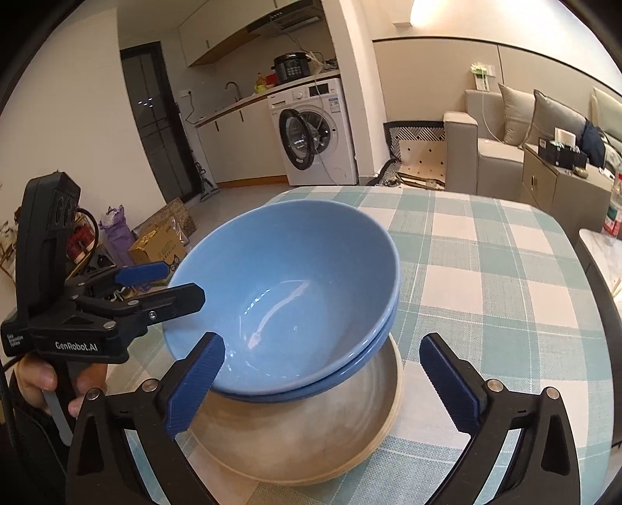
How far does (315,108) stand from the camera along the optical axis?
138.4 cm

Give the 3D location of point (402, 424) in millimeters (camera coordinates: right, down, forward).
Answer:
(66, 129, 159)

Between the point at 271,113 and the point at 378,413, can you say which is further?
the point at 271,113

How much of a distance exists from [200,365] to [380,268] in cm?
12.1

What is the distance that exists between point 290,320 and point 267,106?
6.631ft

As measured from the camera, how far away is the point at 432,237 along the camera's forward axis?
1.118 feet

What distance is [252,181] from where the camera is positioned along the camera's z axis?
2.278 meters

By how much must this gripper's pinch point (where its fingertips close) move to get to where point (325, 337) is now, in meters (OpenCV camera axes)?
(0.001, 0.014, 0.043)

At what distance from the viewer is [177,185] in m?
2.136

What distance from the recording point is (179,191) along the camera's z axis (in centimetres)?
217.2

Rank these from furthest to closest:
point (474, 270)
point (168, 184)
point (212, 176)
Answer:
point (212, 176) > point (168, 184) > point (474, 270)

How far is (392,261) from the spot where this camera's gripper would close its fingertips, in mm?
59

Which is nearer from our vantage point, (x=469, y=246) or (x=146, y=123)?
(x=469, y=246)

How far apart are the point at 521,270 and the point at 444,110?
1.846m

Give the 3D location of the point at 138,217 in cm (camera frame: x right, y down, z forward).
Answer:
(-135.4, -38.2, 134.3)

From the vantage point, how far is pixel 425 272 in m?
0.288

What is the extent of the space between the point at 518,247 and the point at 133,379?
1.981ft

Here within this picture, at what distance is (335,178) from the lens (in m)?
1.719

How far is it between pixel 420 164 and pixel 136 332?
219.0cm

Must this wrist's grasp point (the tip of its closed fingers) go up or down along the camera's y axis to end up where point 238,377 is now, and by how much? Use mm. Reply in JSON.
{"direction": "down", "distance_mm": 38}

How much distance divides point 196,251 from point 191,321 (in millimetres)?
63

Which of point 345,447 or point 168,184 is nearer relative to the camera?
point 345,447

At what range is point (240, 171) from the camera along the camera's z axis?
2.258 metres

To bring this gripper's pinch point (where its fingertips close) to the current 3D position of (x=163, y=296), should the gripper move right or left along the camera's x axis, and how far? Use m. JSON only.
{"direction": "left", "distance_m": 0.096}

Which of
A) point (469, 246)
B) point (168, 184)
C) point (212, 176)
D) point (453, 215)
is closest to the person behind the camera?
point (469, 246)

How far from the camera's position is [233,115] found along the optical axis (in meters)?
1.793

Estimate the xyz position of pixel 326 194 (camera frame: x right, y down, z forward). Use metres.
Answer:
(0.009, -0.174, 0.542)
